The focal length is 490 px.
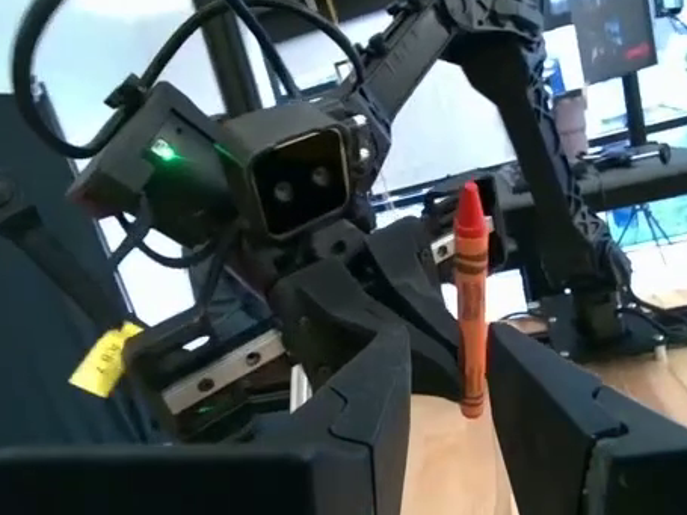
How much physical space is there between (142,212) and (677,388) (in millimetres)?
504

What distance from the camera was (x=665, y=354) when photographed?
51.1cm

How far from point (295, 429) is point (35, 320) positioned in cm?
157.7

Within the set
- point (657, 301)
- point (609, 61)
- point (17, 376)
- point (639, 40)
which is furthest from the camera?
point (17, 376)

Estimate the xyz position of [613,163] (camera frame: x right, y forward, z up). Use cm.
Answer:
(56.6, 95.9, 19.7)

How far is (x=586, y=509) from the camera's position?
0.187ft

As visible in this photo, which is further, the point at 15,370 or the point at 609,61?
the point at 15,370

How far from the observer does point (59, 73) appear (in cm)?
228.4

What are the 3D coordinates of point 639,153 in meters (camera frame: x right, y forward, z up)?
(0.633, 0.971, 0.224)

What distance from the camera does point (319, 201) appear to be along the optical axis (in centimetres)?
22.5

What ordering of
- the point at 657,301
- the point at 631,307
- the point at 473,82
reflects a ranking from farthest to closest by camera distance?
the point at 657,301
the point at 631,307
the point at 473,82

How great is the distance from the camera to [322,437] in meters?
0.06

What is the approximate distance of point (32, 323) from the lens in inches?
55.00

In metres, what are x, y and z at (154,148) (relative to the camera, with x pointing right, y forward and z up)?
(-0.087, 0.241, 0.051)

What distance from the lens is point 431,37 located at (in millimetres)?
377

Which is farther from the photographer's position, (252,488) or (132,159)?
(132,159)

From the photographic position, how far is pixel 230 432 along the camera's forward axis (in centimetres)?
21.1

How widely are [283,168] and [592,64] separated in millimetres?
1122

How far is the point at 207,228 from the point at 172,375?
0.293 feet

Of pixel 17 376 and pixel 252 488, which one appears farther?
pixel 17 376

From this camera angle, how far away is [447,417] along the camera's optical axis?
542 mm

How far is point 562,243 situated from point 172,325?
0.45 meters

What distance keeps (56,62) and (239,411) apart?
8.352 ft
